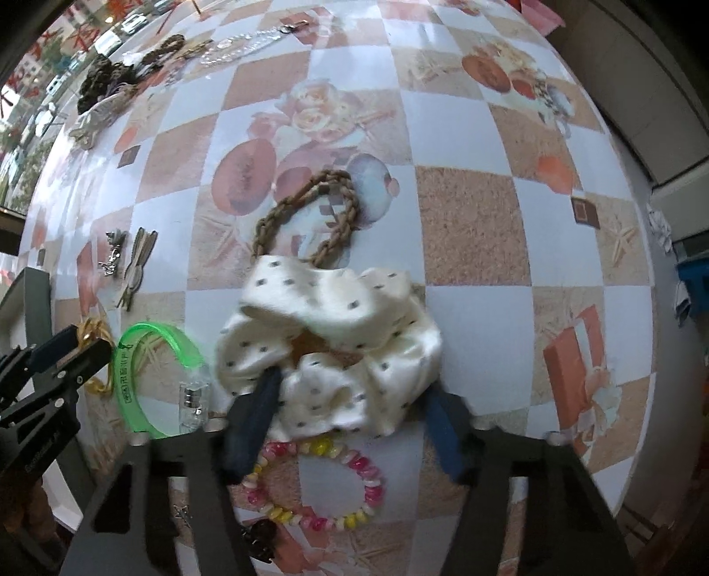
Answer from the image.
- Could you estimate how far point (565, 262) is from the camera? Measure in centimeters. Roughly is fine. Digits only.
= 12
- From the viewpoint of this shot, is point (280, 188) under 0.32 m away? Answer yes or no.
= yes
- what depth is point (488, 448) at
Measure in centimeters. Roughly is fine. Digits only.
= 6
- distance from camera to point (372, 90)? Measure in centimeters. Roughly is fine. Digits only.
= 14
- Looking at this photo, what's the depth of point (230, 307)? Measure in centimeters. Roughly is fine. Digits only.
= 13
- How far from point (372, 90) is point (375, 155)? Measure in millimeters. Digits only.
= 59
